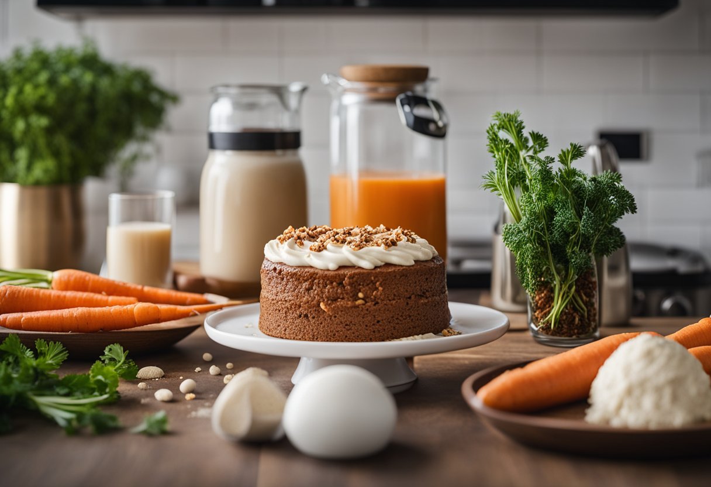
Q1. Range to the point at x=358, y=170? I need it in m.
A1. 1.30 metres

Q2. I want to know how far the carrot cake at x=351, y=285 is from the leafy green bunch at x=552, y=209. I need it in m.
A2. 0.19 metres

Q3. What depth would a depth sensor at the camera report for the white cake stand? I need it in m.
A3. 0.94 metres

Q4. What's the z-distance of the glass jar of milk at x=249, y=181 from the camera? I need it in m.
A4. 1.27 metres

